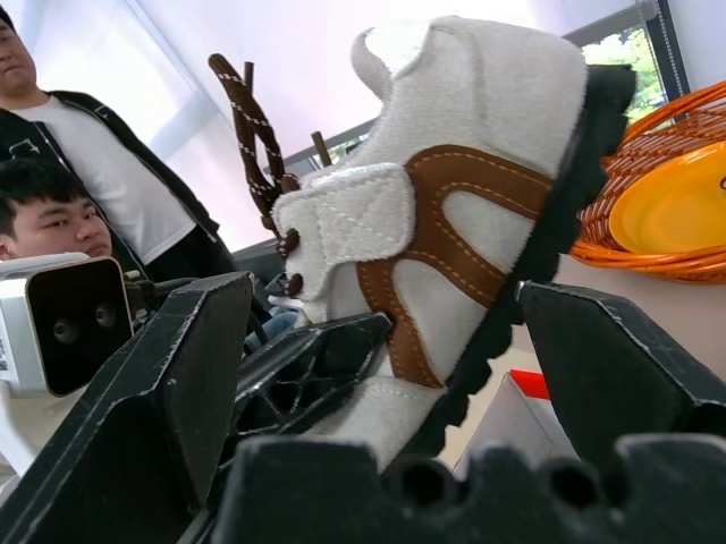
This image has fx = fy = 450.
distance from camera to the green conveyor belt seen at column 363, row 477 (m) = can't see any green conveyor belt
